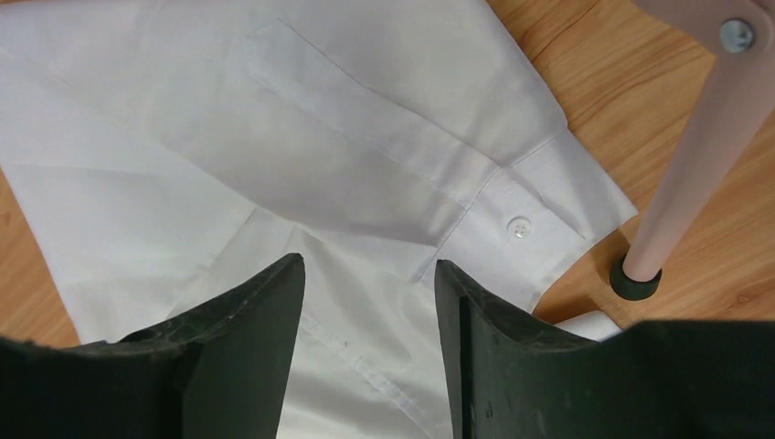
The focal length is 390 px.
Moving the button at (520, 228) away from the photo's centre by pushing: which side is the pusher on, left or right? Left.
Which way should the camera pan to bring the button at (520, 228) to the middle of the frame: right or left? Right.
